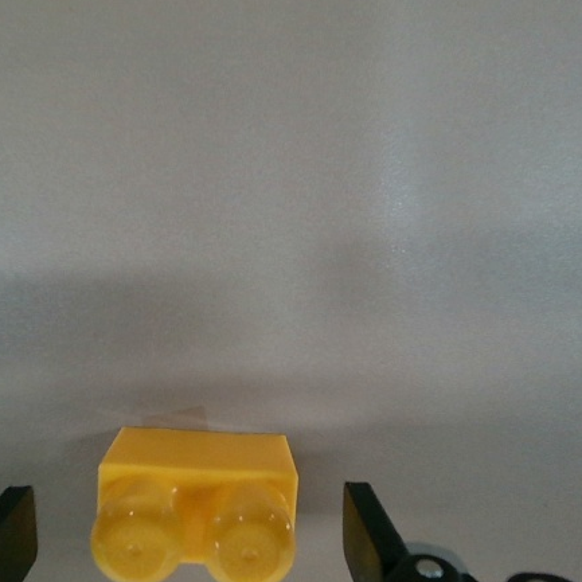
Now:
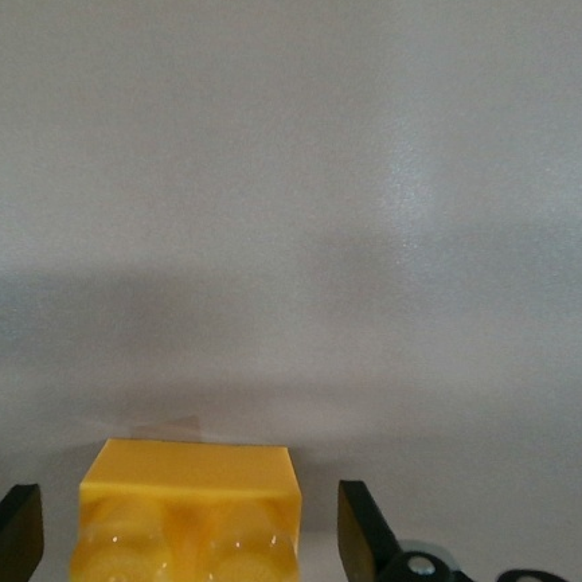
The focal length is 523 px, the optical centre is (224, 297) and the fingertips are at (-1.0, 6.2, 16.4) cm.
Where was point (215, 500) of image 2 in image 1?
[220, 480]
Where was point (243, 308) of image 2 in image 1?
[246, 308]
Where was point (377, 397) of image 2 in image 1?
[368, 389]
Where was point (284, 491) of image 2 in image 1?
[282, 472]
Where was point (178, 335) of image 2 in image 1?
[186, 332]
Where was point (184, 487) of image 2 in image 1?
[193, 468]
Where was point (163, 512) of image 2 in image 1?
[174, 490]
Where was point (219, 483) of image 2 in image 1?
[224, 465]
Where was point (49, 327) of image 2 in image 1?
[68, 325]
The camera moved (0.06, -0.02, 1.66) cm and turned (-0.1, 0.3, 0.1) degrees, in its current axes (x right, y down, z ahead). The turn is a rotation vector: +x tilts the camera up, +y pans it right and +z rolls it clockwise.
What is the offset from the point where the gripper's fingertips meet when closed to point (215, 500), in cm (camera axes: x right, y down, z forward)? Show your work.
Same point in image 1: (220, 480)
Lens distortion: small
Corrected for the turn = (220, 480) rotated by (0.1, -0.3, -0.1) degrees = (218, 479)
Disparity in y = 479 - 500 = -21 px
Pixels from centre = 479 - 297 = 182 px
Depth = (focal length · move down - pixels from centre · move ahead) / disparity = (523 · (-0.02) - 182 · 1.66) / (-21) = (-10.46 - 302.12) / (-21) = -312.58 / (-21) = 14.9 cm
Right of the camera = (x - centre x) · depth / focal length = (215 - 224) · 14.9 / 523 = -0.3 cm
Down from the camera = (y - centre y) · depth / focal length = (500 - 297) · 14.9 / 523 = 5.8 cm
Offset = (right, down, depth) - fingertips = (-0.3, 5.8, 14.9) - (-1.0, 6.2, 16.4) = (0.7, -0.4, -1.5) cm
Between the fingers? yes
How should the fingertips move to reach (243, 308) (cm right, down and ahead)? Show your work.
Same point in image 1: (246, 308)
Lens distortion: small
Corrected for the turn = (246, 308) rotated by (0.1, -0.3, -0.1) degrees = (243, 307)
Disparity in y = 307 - 308 = -1 px, too small to triangulate
Depth ≈ 17.7 cm
Right of the camera = (x - centre x) · depth / focal length = (243 - 224) · 17.7 / 523 = 0.6 cm
Down from the camera = (y - centre y) · depth / focal length = (308 - 297) · 17.7 / 523 = 0.4 cm
Offset = (right, down, depth) - fingertips = (0.6, 0.4, 17.7) - (-1.0, 6.2, 16.4) = (1.6, -5.8, 1.3) cm
Between the fingers? no
